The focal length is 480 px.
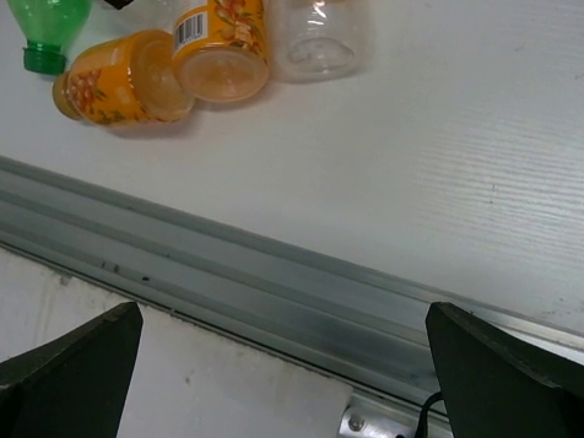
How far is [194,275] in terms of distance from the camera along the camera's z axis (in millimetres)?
374

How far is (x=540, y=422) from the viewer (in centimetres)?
8.2

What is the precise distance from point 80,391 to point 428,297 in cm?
24.7

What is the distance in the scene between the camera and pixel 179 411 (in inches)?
14.46

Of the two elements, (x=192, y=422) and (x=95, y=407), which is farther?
(x=192, y=422)

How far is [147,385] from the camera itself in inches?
14.88

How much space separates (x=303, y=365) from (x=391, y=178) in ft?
0.473

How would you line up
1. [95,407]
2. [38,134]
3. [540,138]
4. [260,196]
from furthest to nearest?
[38,134]
[260,196]
[540,138]
[95,407]

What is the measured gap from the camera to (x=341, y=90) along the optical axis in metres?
0.336

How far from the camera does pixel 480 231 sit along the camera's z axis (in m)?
0.302

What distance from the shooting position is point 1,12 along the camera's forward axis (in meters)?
0.455

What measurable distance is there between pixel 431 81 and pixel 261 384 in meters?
0.237

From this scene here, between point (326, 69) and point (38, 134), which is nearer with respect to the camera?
point (326, 69)

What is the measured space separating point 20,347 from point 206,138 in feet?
0.856

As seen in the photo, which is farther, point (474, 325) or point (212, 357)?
point (212, 357)

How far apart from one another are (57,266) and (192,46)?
24.7 cm

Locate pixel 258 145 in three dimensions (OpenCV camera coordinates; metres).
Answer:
(-0.025, -0.054, 0.357)

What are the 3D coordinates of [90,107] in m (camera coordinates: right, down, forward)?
(-0.144, -0.079, 0.344)

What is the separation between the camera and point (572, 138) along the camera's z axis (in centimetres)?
28.5

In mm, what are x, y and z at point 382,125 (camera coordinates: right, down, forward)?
(60, -62, 326)

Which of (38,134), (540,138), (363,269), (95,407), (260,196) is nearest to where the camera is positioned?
(95,407)

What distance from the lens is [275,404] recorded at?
1.106ft

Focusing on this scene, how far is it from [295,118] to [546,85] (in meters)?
0.161
